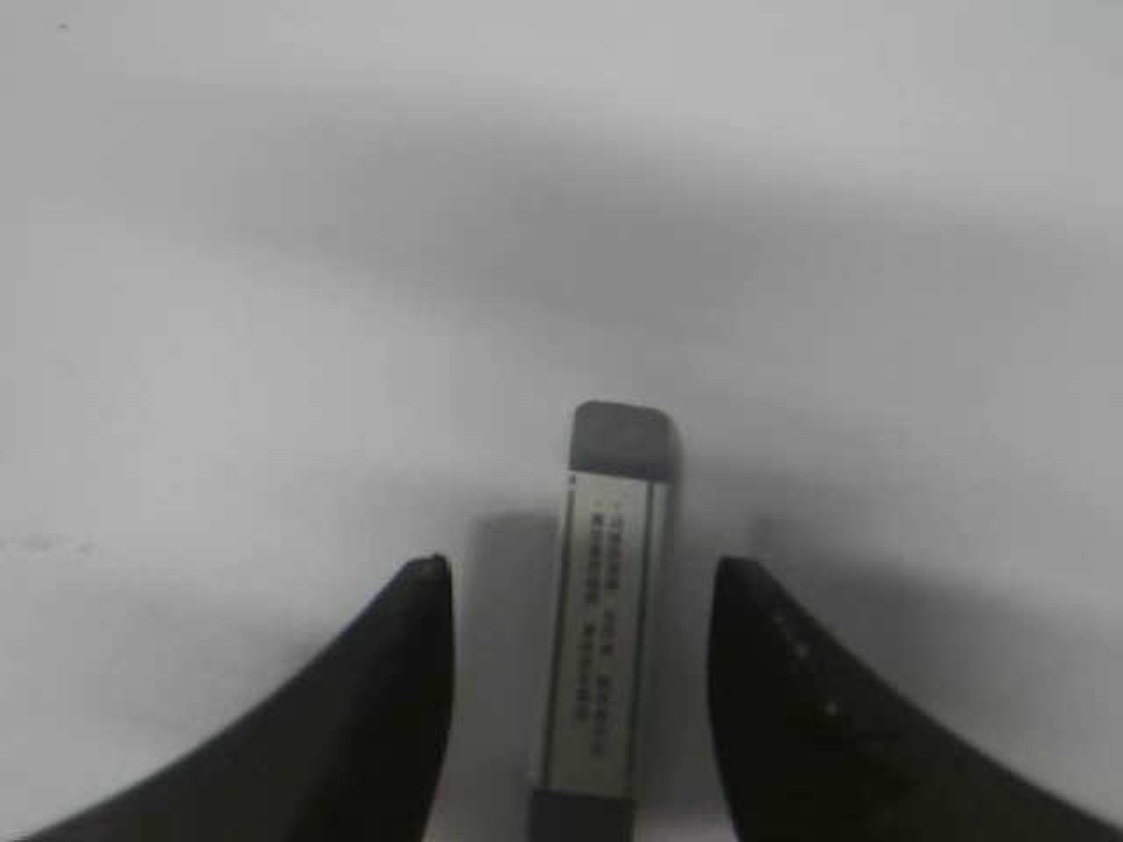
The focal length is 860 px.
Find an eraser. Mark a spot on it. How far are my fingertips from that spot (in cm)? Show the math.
Where the fingertips would meet: at (577, 617), depth ≈ 12.0 cm
Eraser: at (606, 613), depth ≈ 12.7 cm
Ahead = object depth - fingertip depth = 12.7 - 12.0 = 0.7 cm
Right of the fingertips ≈ 0.4 cm
Down from the fingertips ≈ 0.1 cm
Total distance = √(ahead² + right² + down²) = √(0.7² + 0.4² + 0.1²) = 0.8 cm
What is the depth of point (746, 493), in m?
0.138
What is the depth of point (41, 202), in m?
0.143
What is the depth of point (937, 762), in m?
0.072
